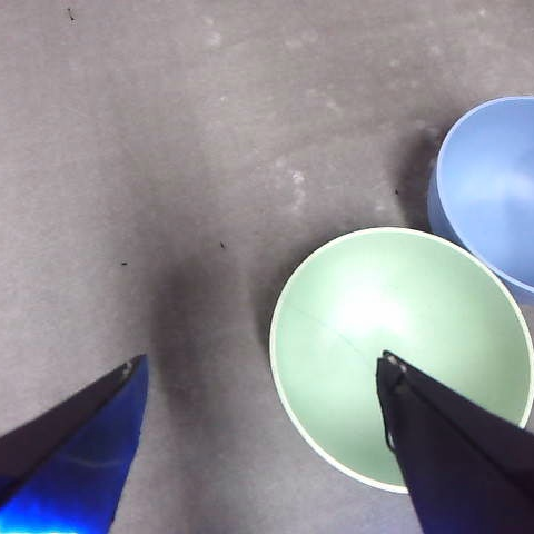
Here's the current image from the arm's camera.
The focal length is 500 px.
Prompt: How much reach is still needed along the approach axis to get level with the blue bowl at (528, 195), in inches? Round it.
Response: 11 inches

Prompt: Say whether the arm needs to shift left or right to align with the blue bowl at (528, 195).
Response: right

